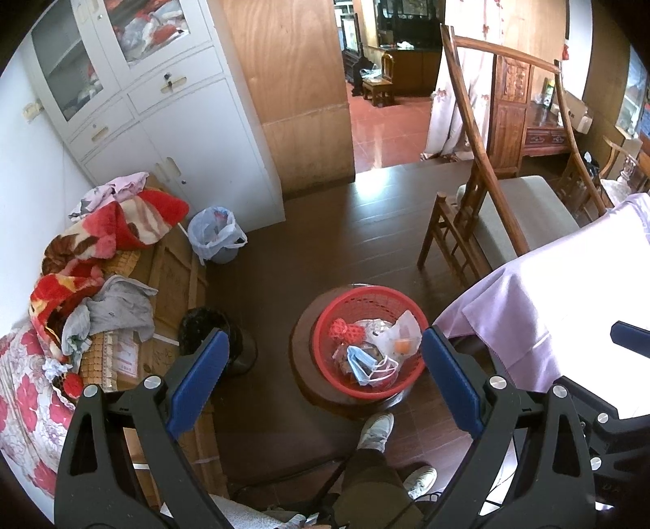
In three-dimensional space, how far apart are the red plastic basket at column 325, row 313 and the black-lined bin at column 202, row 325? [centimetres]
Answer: 68.9 cm.
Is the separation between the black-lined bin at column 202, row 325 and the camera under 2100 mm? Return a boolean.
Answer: True
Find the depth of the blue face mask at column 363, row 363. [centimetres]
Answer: 42.3 cm.
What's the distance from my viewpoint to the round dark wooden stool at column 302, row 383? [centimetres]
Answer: 56.0 cm.
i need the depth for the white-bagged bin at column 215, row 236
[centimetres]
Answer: 116.9 cm.
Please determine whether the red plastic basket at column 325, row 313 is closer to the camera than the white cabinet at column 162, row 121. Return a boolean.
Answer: True
